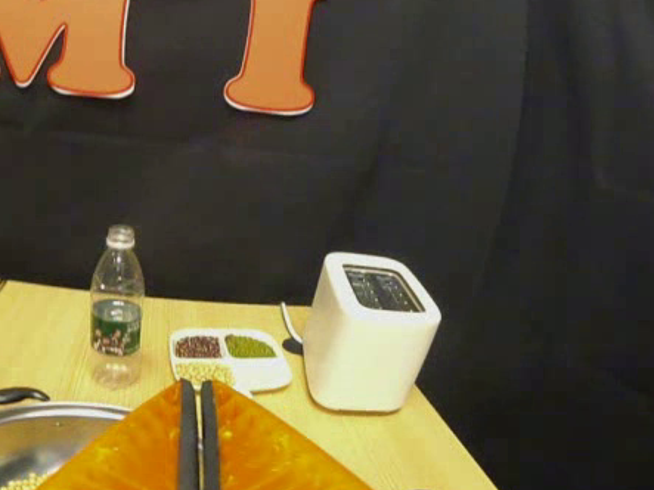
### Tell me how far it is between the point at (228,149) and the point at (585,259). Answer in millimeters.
Just about 701 millimeters.

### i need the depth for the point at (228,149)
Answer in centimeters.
Roughly 77.9 centimeters from the viewpoint.

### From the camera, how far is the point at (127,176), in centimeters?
Looks like 73.8 centimeters.

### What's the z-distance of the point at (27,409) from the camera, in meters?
It's about 0.323 meters away.

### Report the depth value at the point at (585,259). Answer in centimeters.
About 79.9 centimeters.

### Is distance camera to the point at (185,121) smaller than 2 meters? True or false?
True.

